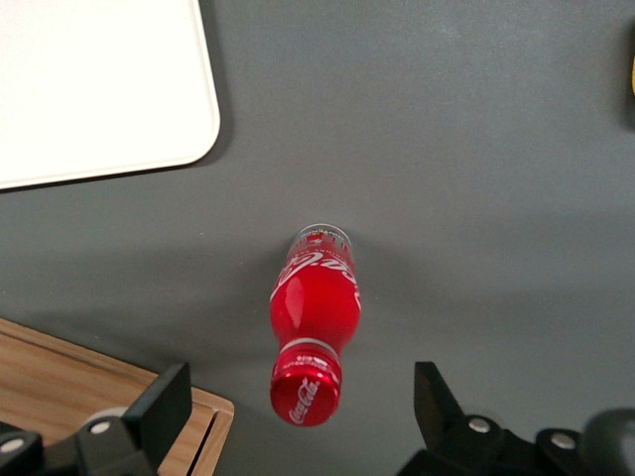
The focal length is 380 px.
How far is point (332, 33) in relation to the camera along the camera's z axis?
0.908 feet

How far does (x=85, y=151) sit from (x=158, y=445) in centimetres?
26.2

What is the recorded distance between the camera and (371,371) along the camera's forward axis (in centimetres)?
34.8

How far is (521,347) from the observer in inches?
13.44

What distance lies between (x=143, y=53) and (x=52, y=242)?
0.174m

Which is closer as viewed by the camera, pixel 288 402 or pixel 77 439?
pixel 77 439

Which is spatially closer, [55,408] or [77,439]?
[77,439]

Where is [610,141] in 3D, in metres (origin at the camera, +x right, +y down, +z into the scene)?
(0.225, -0.076, 0.295)

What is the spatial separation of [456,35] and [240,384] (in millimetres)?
341

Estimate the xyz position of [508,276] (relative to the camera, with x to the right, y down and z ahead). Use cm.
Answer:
(15.9, 3.2, 32.4)

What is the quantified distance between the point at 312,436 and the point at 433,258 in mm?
208

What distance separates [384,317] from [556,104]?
0.217 m

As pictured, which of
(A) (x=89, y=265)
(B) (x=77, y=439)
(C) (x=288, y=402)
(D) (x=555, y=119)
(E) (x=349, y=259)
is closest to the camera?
(B) (x=77, y=439)

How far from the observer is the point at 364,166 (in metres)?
0.301

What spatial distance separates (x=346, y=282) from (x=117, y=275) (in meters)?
0.220

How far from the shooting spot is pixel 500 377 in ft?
1.146

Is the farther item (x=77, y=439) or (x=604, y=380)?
(x=604, y=380)

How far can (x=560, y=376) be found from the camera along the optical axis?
0.349 m

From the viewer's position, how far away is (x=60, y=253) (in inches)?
12.64

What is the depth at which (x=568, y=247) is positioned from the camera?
12.50 inches

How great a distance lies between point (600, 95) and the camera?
0.941 feet

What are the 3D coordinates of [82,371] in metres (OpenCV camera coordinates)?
(-0.201, 0.112, 0.318)

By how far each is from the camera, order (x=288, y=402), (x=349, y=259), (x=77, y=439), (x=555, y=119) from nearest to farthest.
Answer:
(x=77, y=439) < (x=288, y=402) < (x=349, y=259) < (x=555, y=119)
